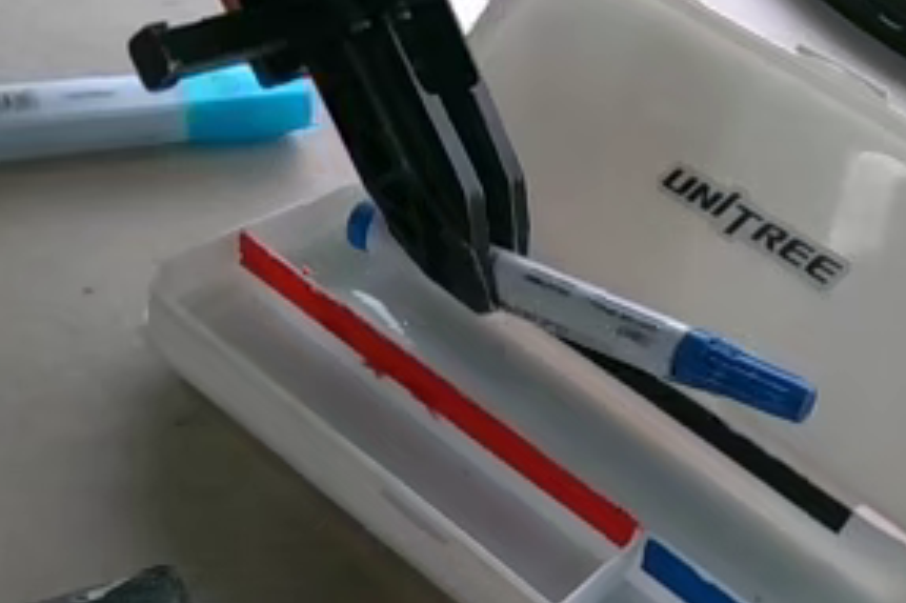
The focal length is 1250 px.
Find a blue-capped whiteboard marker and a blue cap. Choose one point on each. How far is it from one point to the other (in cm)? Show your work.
Blue-capped whiteboard marker: at (17, 121), depth ~ 33.8 cm
Blue cap: at (711, 364), depth ~ 27.0 cm
Difference in the image plane ~ 19.2 cm
Depth difference = 33.8 - 27.0 = 6.8 cm
Total distance = sqrt(difference in the image plane**2 + depth difference**2) = sqrt(19.2**2 + 6.8**2) = 20.4 cm
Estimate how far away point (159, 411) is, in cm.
30.1
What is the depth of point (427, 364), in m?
0.315
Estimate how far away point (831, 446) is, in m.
0.301
